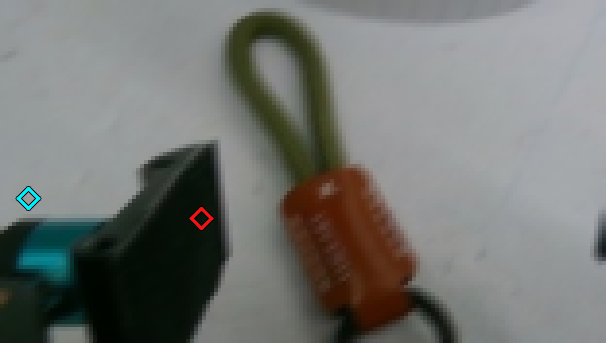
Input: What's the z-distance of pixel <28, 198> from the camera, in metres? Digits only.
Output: 0.146
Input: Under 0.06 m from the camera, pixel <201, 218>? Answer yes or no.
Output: no
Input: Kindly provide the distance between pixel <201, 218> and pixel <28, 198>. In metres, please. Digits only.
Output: 0.069
